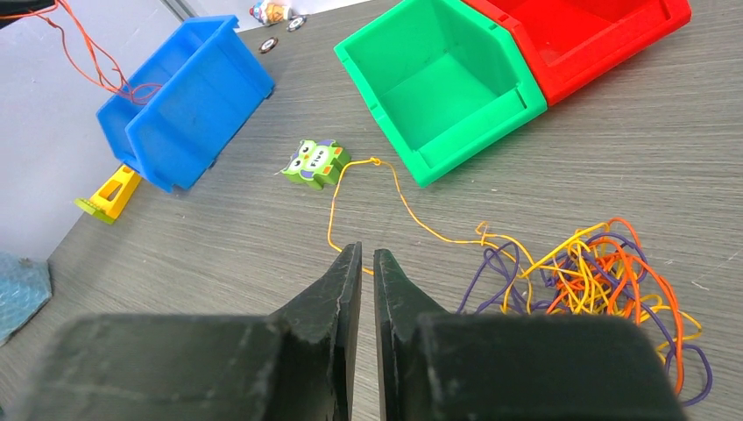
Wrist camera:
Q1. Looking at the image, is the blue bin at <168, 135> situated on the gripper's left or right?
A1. Left, as far as I can tell.

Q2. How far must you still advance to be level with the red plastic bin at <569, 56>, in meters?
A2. That'd be 0.20 m.

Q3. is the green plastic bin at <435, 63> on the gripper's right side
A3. yes

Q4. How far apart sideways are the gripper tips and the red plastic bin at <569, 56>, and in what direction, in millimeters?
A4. Roughly 154 mm right for the red plastic bin at <569, 56>.

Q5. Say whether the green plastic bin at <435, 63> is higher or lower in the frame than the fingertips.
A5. The green plastic bin at <435, 63> is higher in the frame.

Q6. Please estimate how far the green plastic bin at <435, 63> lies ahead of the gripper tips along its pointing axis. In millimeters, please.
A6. About 321 mm, forward only.

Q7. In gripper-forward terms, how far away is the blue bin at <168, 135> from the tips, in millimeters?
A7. 299 mm more.

